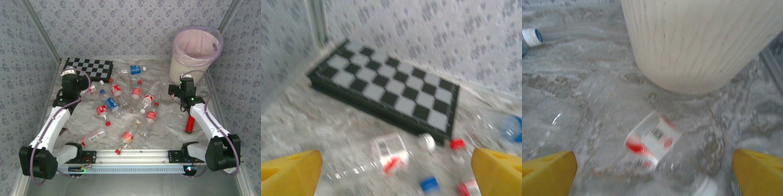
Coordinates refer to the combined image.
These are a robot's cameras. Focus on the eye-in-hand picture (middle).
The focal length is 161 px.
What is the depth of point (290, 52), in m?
0.44
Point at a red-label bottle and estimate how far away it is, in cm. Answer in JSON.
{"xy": [391, 153], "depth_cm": 27.3}
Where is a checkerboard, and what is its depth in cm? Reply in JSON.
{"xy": [387, 85], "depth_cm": 39.2}
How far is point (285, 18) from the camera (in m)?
0.39
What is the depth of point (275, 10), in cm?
35.4
